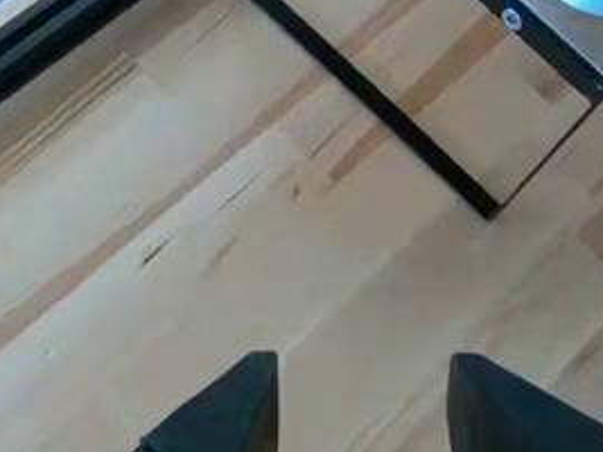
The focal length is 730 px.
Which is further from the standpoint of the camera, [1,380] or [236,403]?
[1,380]

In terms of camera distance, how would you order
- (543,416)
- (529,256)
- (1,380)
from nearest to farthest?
(543,416)
(1,380)
(529,256)

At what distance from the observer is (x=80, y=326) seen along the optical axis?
32.6cm

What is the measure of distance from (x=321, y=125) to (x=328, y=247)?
63 millimetres

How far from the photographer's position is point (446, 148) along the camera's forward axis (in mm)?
365

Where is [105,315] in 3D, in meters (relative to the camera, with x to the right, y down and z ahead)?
(-0.088, 0.040, 0.328)

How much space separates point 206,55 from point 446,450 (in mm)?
223

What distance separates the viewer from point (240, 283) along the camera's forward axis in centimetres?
33.6

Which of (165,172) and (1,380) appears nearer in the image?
(1,380)

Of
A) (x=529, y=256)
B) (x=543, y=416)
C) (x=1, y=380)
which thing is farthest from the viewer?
(x=529, y=256)

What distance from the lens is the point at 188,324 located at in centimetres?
32.9

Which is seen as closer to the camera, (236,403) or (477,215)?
(236,403)

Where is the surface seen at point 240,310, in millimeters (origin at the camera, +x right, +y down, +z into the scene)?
(-28, 39, 332)

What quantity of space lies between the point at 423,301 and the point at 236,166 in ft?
0.361

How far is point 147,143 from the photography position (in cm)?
35.6

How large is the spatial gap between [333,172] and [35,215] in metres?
0.141

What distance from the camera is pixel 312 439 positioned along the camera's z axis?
1.036 ft

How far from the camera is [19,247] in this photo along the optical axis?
1.102 ft

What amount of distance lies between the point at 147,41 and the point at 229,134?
2.58 inches

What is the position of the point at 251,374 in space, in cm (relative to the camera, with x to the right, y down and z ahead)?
(-0.7, 1.9, 9.6)

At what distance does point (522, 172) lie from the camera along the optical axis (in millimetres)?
363

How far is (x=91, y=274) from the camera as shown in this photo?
1.096ft
